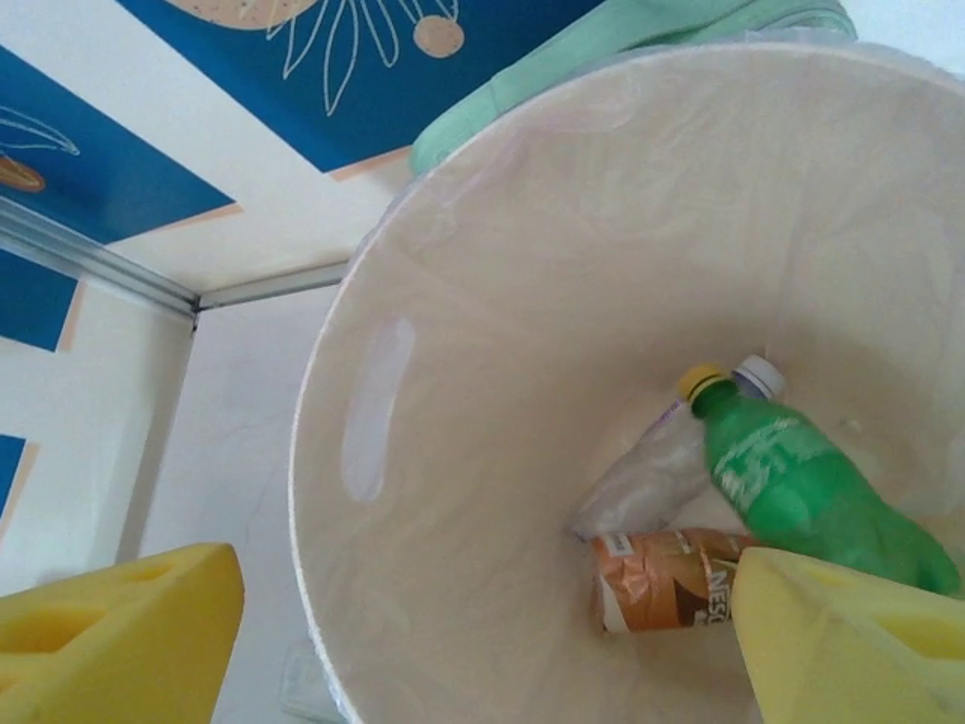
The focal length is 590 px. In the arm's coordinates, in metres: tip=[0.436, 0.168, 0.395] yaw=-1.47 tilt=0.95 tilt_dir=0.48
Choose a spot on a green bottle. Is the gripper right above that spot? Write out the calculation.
Green bottle: at (789, 481)
Going straight down, the gripper lands at: (716, 597)
Error right in the image ≈ 0.044 m
Error up in the image ≈ 0.049 m
Image right, in the arm's axes = (cos(yaw), sin(yaw)) = (cos(-1.47), sin(-1.47)) = (0.101, -0.995)
Image up, in the arm's axes = (-sin(yaw), cos(yaw)) = (0.995, 0.101)
Move = error right × image right + error up × image up = 0.044 × (0.101, -0.995) + 0.049 × (0.995, 0.101) = (0.053, -0.039) m
New position = tip + move = (0.436, 0.168) + (0.053, -0.039) = (0.489, 0.129) m
Length of the move = √(0.053² + (-0.039)²) = 0.066 m
Lined up (within 0.02 m)? 0.066 ≥ 0.02, so no
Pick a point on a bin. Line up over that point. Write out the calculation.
Bin: at (685, 207)
Going straight down, the gripper lands at: (716, 597)
Error right in the image ≈ 0.023 m, ignoring height (the point only appears left of the landing spot because of the viewpoint)
Error up in the image ≈ 0.176 m
Image right, in the arm's axes = (cos(yaw), sin(yaw)) = (cos(-1.47), sin(-1.47)) = (0.101, -0.995)
Image up, in the arm's axes = (-sin(yaw), cos(yaw)) = (0.995, 0.101)
Move = error right × image right + error up × image up = 0.023 × (0.101, -0.995) + 0.176 × (0.995, 0.101) = (0.177, -0.005) m
New position = tip + move = (0.436, 0.168) + (0.177, -0.005) = (0.613, 0.163) m
Length of the move = √(0.177² + (-0.005)²) = 0.177 m
Already lined up (within 0.02 m)? 0.177 ≥ 0.02, so no
